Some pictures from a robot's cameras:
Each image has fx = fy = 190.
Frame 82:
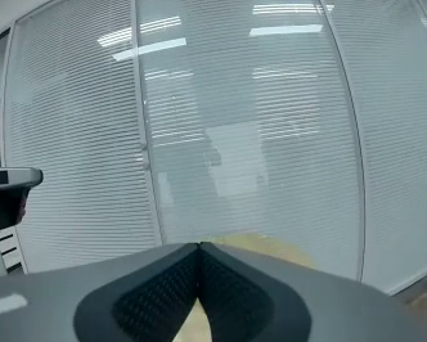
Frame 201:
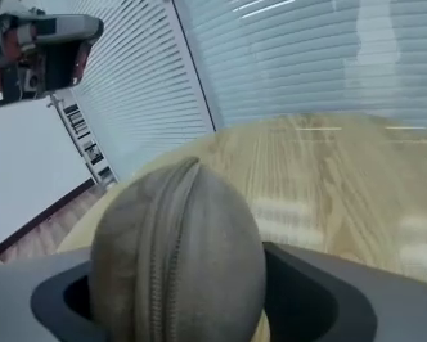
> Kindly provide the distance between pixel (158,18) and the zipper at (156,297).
Approx. 69.0cm.
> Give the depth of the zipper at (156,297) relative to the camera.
Approx. 5.9cm.
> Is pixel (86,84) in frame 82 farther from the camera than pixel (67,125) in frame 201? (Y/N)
N.
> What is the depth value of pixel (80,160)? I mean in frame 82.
Approx. 100.0cm.
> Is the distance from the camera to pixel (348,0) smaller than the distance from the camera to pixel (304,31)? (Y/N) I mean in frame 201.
Y.
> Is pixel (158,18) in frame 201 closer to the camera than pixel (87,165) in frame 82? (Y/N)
Y.
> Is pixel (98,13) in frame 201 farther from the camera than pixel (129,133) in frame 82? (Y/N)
N.
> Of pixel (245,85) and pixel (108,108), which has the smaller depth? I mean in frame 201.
Pixel (245,85).
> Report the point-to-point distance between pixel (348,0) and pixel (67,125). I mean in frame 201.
Approx. 267.5cm.
